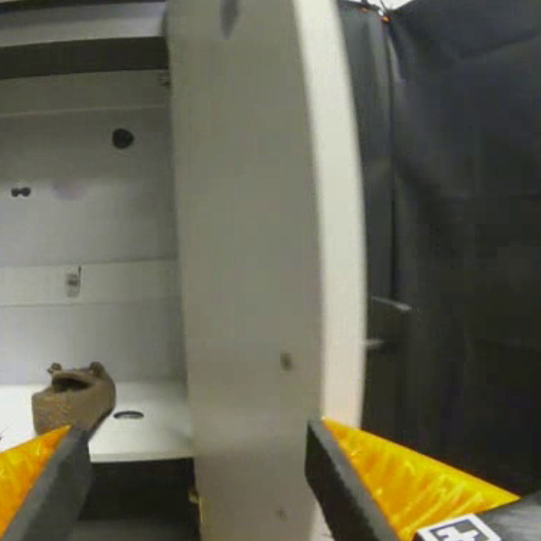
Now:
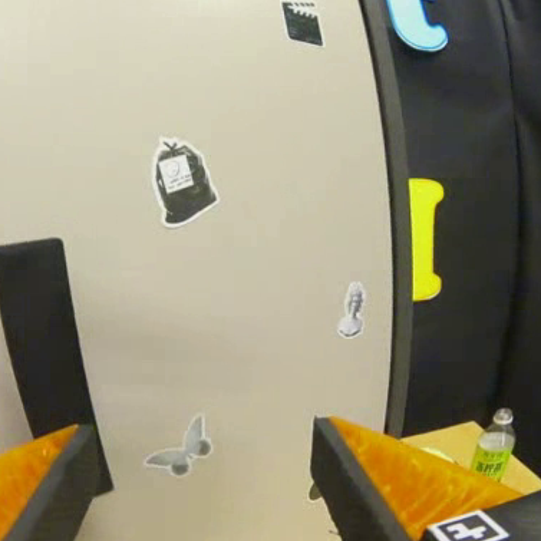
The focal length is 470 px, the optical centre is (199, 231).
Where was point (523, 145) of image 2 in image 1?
[396, 199]
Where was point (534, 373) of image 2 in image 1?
[407, 412]
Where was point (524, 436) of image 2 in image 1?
hidden
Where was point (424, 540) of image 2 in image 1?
on the gripper
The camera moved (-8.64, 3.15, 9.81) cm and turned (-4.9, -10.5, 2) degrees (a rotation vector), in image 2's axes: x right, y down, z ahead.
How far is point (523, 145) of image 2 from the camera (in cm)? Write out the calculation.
Same point in image 1: (396, 199)
Lens distortion: too large to triangulate
Estimated depth ≈ 101.0 cm
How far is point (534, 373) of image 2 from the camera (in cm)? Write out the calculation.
Same point in image 1: (407, 412)
Lens distortion: too large to triangulate
Estimated depth ≈ 98.7 cm
